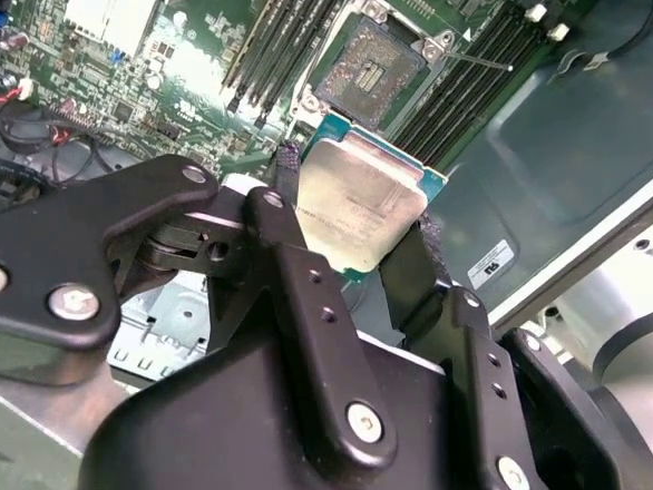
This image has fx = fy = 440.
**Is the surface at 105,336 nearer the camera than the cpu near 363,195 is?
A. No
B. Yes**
B. Yes

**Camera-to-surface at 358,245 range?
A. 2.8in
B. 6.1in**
B. 6.1in

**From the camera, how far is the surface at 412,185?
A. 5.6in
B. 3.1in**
A. 5.6in

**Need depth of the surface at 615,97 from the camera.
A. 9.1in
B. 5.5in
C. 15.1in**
A. 9.1in

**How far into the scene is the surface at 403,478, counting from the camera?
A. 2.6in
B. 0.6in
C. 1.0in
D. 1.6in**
A. 2.6in

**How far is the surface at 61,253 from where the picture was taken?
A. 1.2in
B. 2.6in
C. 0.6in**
B. 2.6in

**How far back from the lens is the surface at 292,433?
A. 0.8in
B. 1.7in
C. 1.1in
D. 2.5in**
D. 2.5in

